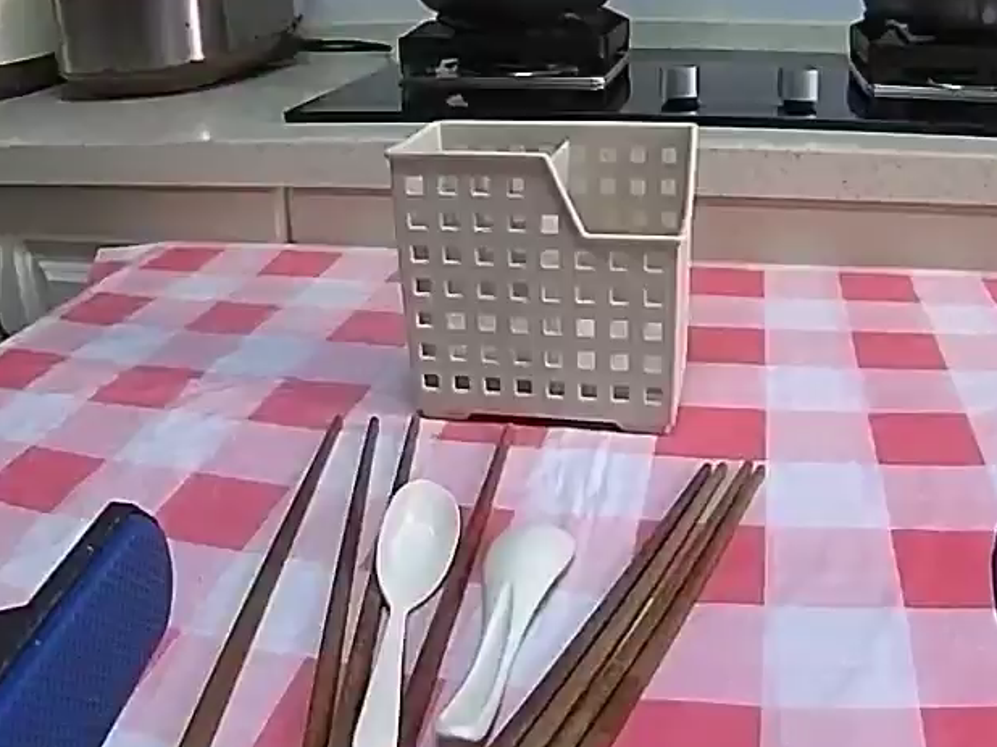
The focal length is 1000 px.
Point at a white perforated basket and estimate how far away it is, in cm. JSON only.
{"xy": [546, 241], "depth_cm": 48.6}
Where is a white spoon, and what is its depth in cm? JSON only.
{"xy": [420, 525], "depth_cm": 40.5}
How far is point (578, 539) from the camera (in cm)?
42.2
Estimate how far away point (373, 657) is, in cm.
33.8
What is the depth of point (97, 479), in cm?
45.7
